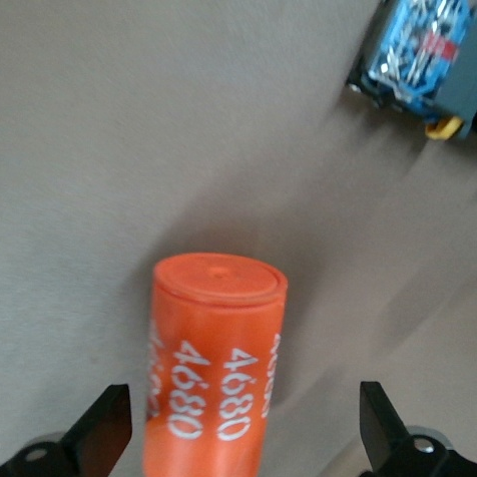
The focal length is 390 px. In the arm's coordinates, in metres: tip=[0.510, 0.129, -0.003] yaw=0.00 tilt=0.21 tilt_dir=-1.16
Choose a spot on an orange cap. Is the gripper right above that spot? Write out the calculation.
Orange cap: at (218, 303)
Going straight down, the gripper lands at: (247, 391)
Offset right in the image ≈ -0.007 m
Offset up in the image ≈ 0.058 m
Image right, in the arm's axes = (cos(yaw), sin(yaw)) = (cos(0.00), sin(0.00)) = (1.000, 0.000)
Image up, in the arm's axes = (-sin(yaw), cos(yaw)) = (0.000, 1.000)
Move = offset right × image right + offset up × image up = -0.007 × (1.000, 0.000) + 0.058 × (0.000, 1.000) = (-0.007, 0.058) m
New position = tip + move = (0.510, 0.129) + (-0.007, 0.058) = (0.503, 0.187) m
Distance to move = √((-0.007)² + 0.058²) = 0.058 m
Lined up (within 0.02 m)? 0.058 ≥ 0.02, so no
